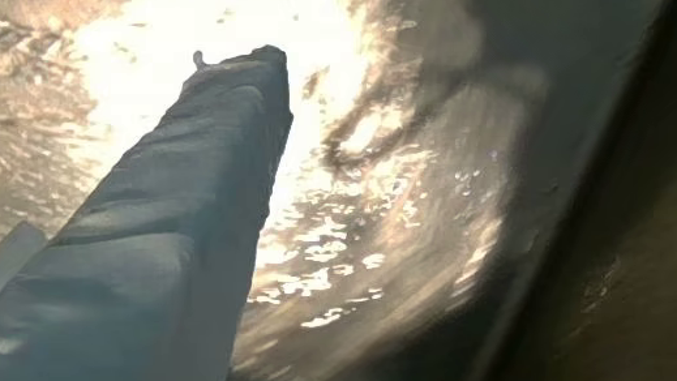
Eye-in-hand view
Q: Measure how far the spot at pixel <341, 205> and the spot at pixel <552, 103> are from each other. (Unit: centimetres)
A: approximately 14.0 centimetres
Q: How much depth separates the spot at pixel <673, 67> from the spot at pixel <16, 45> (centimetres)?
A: approximately 6.9 centimetres
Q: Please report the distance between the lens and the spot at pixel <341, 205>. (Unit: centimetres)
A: approximately 50.7 centimetres
